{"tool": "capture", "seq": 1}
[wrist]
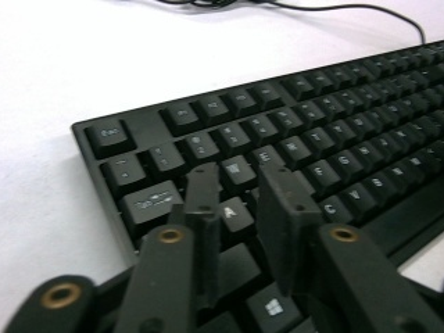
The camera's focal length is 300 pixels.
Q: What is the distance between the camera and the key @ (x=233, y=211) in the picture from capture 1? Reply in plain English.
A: The depth at the key @ (x=233, y=211) in the picture from capture 1 is 4.9 inches.
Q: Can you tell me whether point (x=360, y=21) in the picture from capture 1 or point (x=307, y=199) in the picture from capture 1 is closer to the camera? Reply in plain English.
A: Of point (x=360, y=21) in the picture from capture 1 and point (x=307, y=199) in the picture from capture 1, the camera is closer to point (x=307, y=199) in the picture from capture 1.
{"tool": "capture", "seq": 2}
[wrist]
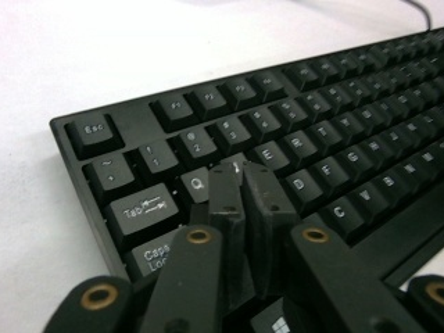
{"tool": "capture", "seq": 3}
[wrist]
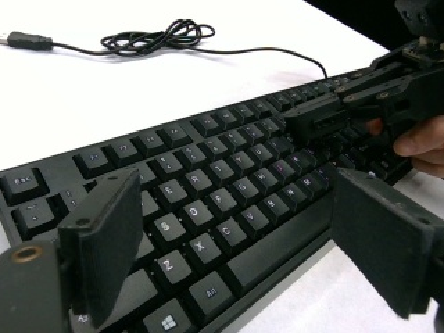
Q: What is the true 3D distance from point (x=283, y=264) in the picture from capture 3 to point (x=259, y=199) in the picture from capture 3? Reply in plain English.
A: Going straight from point (x=283, y=264) in the picture from capture 3 to point (x=259, y=199) in the picture from capture 3 covers 1.7 inches.
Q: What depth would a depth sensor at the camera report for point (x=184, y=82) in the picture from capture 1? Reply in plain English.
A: Seen from the camera, point (x=184, y=82) in the picture from capture 1 lies at a depth of 8.1 inches.
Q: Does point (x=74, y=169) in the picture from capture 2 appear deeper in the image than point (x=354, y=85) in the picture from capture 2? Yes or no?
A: No
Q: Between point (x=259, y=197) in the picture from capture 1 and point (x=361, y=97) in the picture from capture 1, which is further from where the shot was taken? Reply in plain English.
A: Given point (x=361, y=97) in the picture from capture 1 and point (x=259, y=197) in the picture from capture 1, the farther one from the lens is point (x=361, y=97) in the picture from capture 1.
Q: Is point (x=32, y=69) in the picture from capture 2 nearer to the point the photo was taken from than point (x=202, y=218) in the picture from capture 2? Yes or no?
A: No
